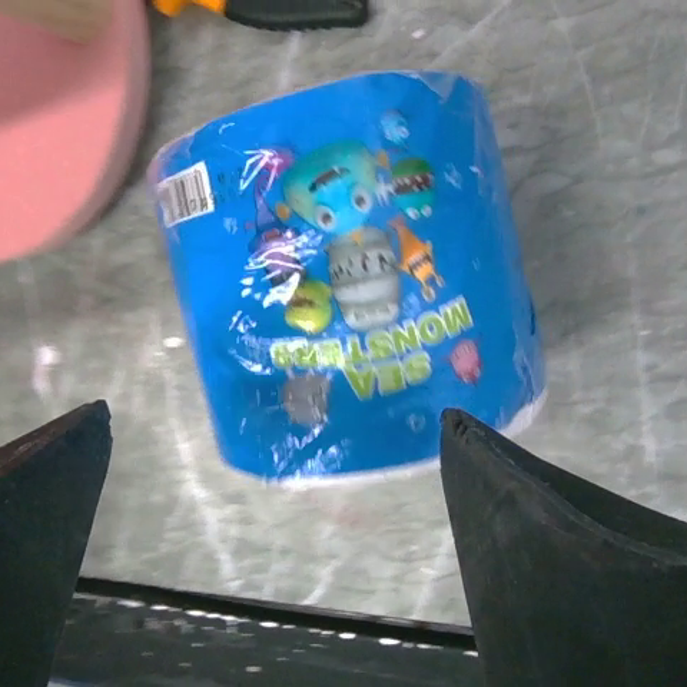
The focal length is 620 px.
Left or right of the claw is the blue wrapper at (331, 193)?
Right
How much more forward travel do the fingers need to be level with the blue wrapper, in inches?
~1.7 in
